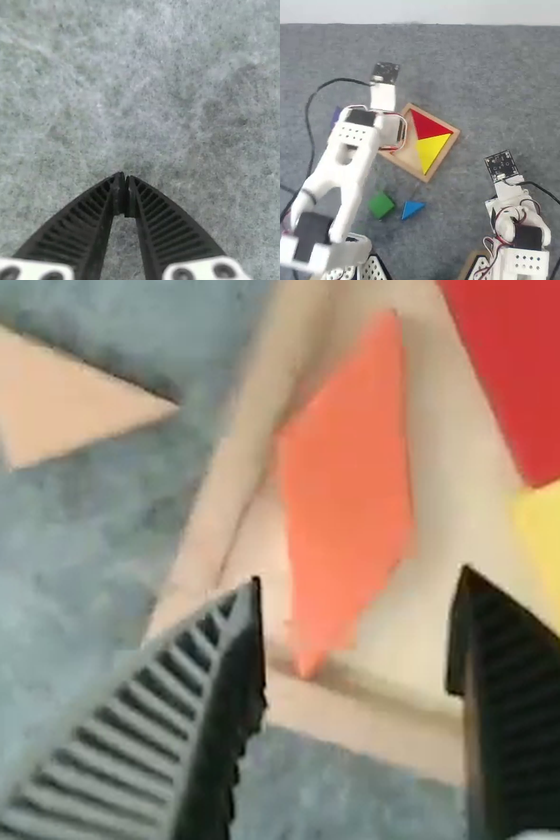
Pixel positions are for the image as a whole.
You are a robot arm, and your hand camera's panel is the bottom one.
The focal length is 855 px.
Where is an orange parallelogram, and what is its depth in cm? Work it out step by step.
Pixel: (342, 490)
Edges: (279, 498), (412, 492)
Size in pixels = sqrt((412 - 279)^2 + (498 - 492)^2) = 133 px
Physical size ≈ 2.7 cm
Depth = focal length * physical size / size in pixels = 855 * 2.7 / 133 = 17.4 cm
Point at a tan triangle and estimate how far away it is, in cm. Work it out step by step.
Pixel: (44, 392)
Edges: (20, 466), (69, 355)
Size in pixels = sqrt((69 - 20)^2 + (466 - 355)^2) = 121 px
Physical size ≈ 2.4 cm
Depth = focal length * physical size / size in pixels = 855 * 2.4 / 121 = 17.0 cm
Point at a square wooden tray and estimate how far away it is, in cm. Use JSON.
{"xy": [367, 711], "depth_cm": 18.1}
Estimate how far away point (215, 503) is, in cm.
17.6
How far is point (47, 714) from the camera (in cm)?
18.1
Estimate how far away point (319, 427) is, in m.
0.172
